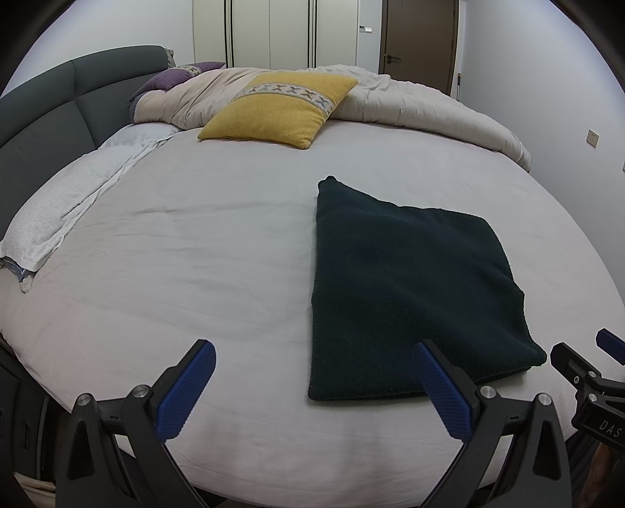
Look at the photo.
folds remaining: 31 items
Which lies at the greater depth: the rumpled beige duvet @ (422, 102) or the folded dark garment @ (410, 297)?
rumpled beige duvet

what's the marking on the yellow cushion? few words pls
a patterned geometric band

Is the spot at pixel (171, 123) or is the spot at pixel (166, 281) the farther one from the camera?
spot at pixel (171, 123)

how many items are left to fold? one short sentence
There are 31 items left to fold.

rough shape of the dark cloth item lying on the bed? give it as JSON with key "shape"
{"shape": "roughly rectangular"}

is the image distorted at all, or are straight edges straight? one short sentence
The view has strong wide-angle distortion, with edges curving and dark corners at the top.

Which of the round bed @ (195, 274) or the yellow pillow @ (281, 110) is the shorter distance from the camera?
round bed

